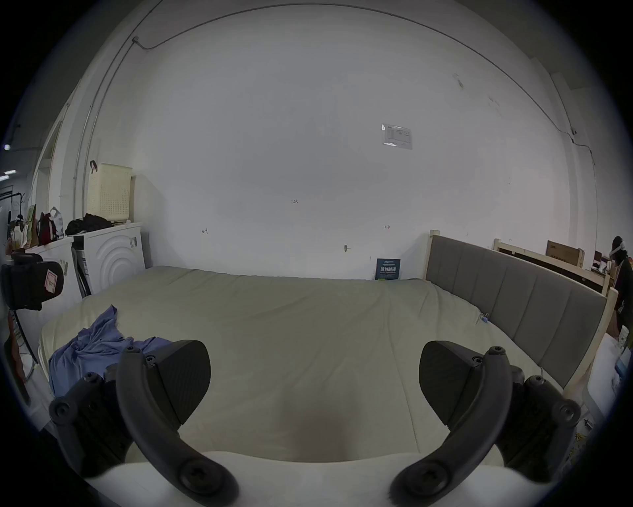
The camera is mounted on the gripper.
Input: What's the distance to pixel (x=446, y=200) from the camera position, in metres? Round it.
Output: 1.13 metres
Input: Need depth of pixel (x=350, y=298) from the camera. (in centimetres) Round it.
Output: 87 centimetres
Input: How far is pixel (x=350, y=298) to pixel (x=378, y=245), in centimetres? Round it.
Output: 50 centimetres
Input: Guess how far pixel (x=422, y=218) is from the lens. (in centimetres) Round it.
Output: 116 centimetres
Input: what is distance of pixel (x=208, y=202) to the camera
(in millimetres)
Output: 1128 millimetres
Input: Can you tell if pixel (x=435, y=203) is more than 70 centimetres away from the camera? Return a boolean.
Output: true
